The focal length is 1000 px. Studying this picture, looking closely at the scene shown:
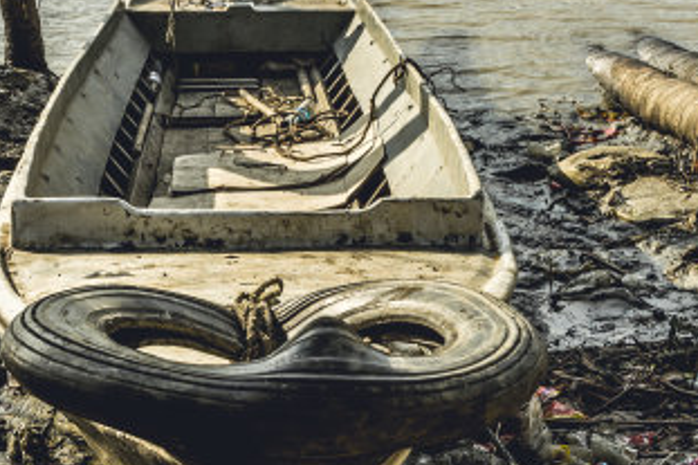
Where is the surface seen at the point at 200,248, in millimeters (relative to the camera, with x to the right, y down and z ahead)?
(-725, 78, 4905)

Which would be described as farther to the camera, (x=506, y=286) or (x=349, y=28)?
(x=349, y=28)

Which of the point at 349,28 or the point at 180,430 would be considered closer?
the point at 180,430

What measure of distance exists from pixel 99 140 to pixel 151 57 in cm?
291

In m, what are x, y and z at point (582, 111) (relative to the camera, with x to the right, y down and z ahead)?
(2.61, -1.36, 11.19)

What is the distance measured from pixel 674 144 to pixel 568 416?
5460 millimetres

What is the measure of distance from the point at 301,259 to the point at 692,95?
6.34 metres

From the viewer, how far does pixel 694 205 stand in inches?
328

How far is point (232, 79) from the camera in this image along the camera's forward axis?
389 inches

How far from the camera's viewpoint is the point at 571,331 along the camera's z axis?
6446 mm

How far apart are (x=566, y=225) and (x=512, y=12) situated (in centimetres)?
776

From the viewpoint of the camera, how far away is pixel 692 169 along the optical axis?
917 cm

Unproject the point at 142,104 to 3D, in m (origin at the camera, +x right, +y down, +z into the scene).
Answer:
(-1.75, -1.09, 8.54)

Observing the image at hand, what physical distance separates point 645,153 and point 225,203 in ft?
15.0

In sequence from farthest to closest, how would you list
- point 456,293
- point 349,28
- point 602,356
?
point 349,28 → point 602,356 → point 456,293

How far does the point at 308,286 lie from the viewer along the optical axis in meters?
4.50

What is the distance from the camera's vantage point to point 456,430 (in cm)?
266

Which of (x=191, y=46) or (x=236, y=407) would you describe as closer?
(x=236, y=407)

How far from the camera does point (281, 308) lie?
150 inches

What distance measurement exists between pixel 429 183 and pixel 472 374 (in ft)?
11.3

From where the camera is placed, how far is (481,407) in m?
2.66

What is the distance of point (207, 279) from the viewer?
455cm

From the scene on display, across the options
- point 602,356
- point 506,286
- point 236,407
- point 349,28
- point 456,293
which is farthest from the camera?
point 349,28
